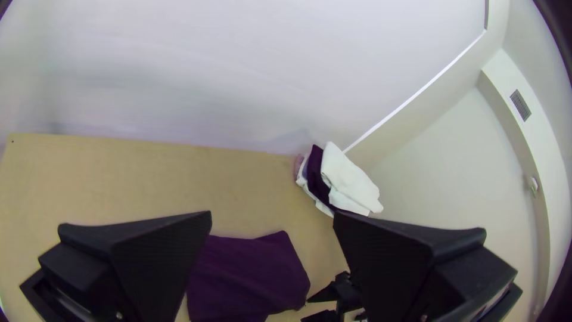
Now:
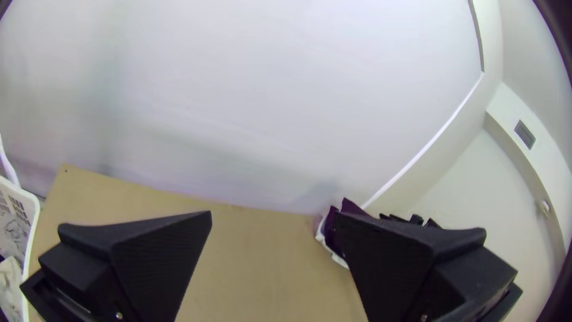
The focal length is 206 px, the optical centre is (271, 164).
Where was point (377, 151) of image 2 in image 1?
[366, 87]
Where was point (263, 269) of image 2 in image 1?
[237, 224]
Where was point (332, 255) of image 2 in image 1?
[316, 202]
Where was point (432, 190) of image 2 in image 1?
[417, 138]
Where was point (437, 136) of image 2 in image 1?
[429, 82]
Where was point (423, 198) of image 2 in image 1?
[408, 146]
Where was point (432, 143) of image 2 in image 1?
[424, 89]
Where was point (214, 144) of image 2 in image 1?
[171, 75]
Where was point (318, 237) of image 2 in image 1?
[299, 181]
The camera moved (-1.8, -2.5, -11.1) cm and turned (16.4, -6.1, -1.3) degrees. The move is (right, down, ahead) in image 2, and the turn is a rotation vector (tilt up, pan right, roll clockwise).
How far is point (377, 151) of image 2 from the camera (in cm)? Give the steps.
Match in image 1: (366, 87)
Lens distortion: too large to triangulate
Depth ~ 83.2 cm
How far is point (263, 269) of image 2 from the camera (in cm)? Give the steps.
Match in image 1: (237, 224)
Lens distortion: too large to triangulate
Depth ~ 54.7 cm
